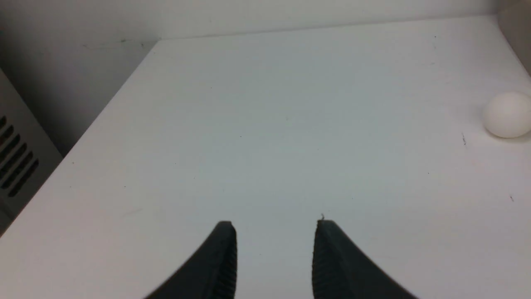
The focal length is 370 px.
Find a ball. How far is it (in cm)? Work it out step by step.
Pixel: (507, 114)
Edge pixels: (506, 92), (506, 138)
Size in pixels = 138 - 92 = 46 px
Physical size ≈ 3.8 cm
Depth = focal length · physical size / size in pixels = 370 · 3.8 / 46 = 30.6 cm
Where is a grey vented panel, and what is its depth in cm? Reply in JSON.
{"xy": [16, 166], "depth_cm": 69.8}
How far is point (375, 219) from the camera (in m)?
0.279
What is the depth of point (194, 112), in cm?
42.4
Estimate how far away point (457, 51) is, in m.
0.431
